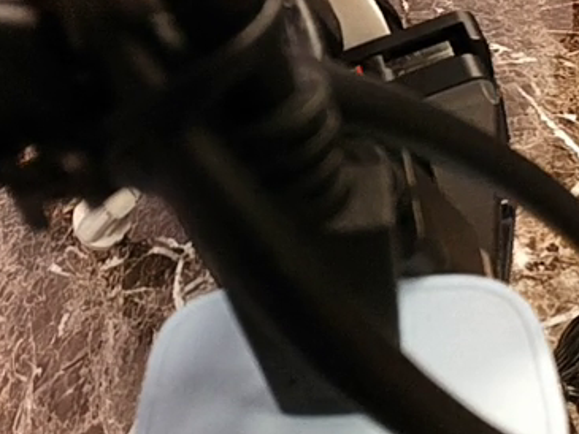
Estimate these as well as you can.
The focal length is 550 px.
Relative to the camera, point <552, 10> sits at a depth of 391 mm.
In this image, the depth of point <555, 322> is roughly 194 mm.
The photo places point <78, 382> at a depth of 243 mm.
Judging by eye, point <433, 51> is 141 mm from the camera.
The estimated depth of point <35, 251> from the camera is 337 mm.
